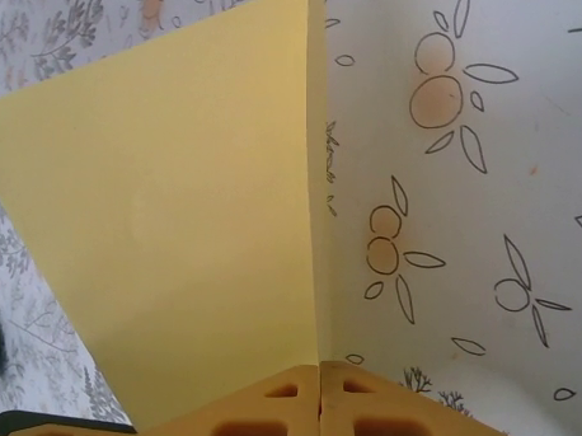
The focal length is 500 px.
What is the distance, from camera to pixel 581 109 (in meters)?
0.08

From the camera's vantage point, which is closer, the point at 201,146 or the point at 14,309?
the point at 201,146

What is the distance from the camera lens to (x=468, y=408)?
103 mm

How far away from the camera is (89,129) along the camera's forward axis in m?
0.11

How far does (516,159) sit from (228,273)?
6.4 cm

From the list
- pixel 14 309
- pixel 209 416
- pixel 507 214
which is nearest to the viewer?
pixel 209 416

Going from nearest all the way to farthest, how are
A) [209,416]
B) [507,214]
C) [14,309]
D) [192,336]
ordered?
1. [209,416]
2. [507,214]
3. [192,336]
4. [14,309]

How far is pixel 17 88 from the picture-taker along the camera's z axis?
13.18 inches

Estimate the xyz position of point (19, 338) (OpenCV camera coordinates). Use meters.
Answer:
(-0.199, 0.089, 0.379)

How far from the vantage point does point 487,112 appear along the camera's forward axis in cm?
9.5

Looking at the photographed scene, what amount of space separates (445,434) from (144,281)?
74 millimetres

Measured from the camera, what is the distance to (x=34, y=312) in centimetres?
34.2

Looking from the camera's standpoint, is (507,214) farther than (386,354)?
No

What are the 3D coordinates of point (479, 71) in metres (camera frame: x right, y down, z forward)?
(0.037, -0.029, 0.095)

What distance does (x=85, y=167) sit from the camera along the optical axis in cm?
11.3

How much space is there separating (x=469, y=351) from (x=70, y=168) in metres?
0.10

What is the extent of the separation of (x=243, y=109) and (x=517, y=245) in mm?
61

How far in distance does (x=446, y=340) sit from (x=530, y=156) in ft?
0.14

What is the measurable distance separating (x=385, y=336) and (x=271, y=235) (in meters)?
0.04

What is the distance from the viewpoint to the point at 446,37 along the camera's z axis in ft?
0.33

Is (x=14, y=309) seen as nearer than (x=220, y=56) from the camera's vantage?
No

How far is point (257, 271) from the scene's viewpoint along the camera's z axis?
111 mm

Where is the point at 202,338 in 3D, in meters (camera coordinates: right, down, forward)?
(-0.020, 0.027, 0.116)
